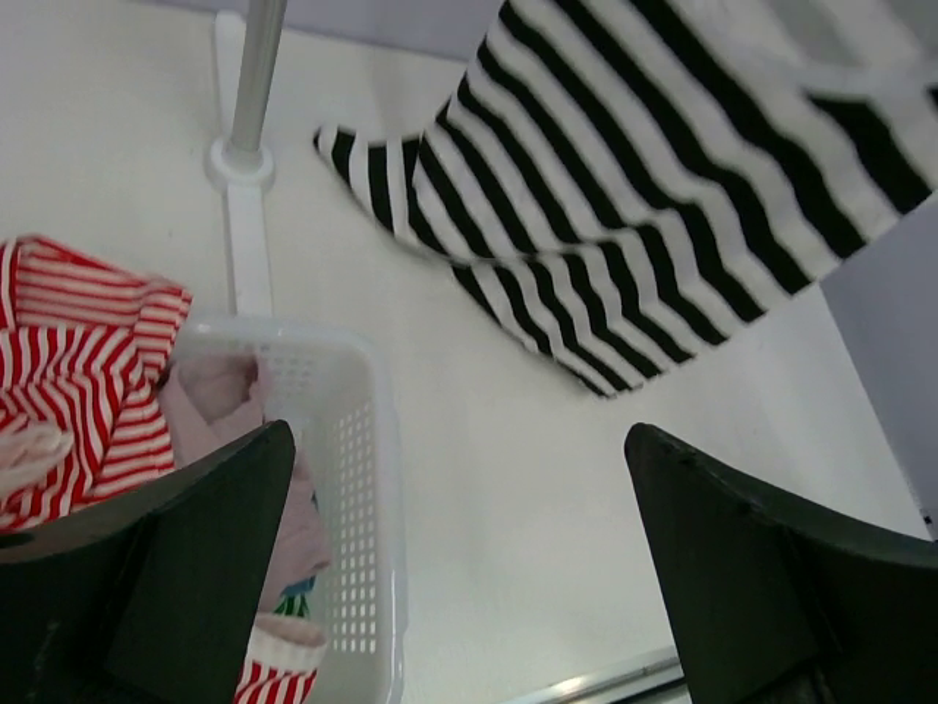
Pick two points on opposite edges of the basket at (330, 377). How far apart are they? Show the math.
Physical size ≈ 24.4 cm
Opposite edges: (264, 318), (402, 675)
Apparent size = √((402 − 264)² + (675 − 318)²) = 383 px
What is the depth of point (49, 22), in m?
0.53
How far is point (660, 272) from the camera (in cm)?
44.6
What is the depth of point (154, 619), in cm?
8.1
